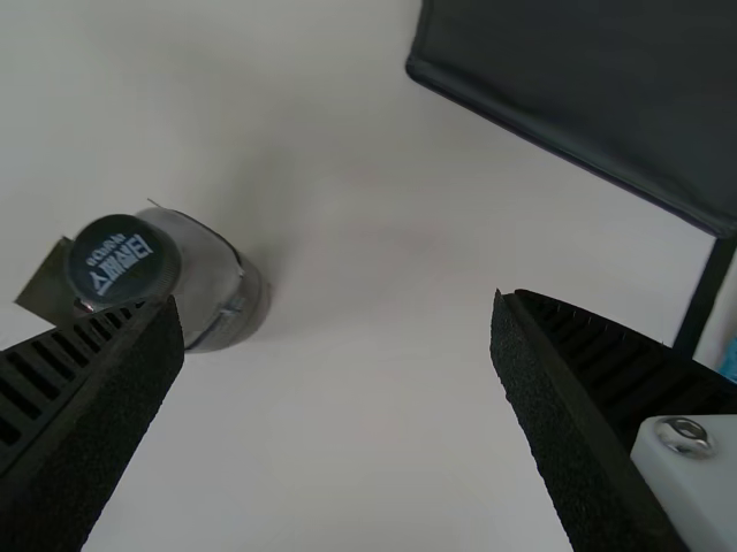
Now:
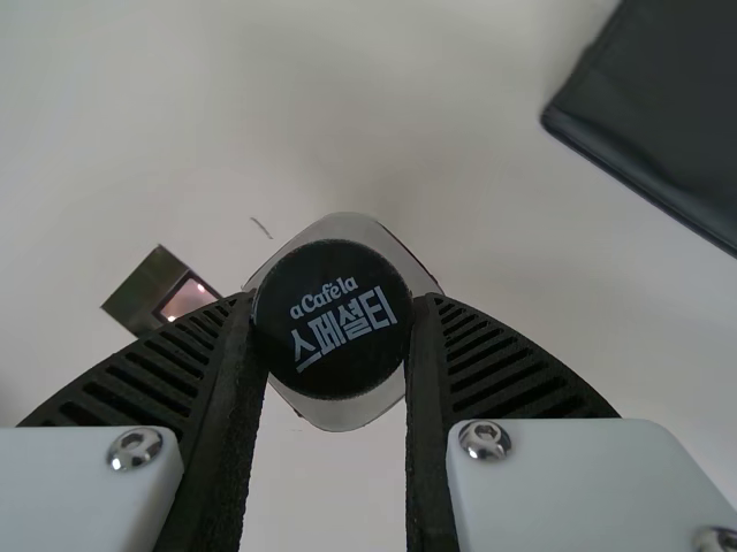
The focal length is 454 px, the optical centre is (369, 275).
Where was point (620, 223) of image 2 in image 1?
[488, 156]
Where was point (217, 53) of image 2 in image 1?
[91, 46]
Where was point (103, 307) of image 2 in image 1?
[16, 302]
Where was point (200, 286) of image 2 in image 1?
hidden
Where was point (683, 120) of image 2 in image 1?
[513, 52]
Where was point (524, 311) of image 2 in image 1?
[409, 247]
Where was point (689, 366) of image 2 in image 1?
[561, 275]
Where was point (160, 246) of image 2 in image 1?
[64, 237]
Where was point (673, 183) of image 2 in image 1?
[528, 112]
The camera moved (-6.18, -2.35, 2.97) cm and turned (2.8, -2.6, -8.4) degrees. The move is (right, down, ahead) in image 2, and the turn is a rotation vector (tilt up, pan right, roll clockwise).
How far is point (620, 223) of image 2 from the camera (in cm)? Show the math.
Match in image 1: (488, 156)
Lens distortion: small
With the camera's turn undone = (488, 156) rotated by (-2.8, 2.6, 8.4) degrees = (523, 198)
Parallax in x = 523 - 620 = -97 px
Pixels from centre = 523 - 369 = 154 px
Depth = (focal length * move right - pixels from centre * move ahead) / parallax = (454 * (-6.18) - 154 * 2.97) / (-97) = (-2805.72 - 457.38) / (-97) = -3263.1 / (-97) = 33.6 cm
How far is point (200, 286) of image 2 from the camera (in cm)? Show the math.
Match in image 1: hidden, so can't triangulate
Depth ≈ 31.9 cm
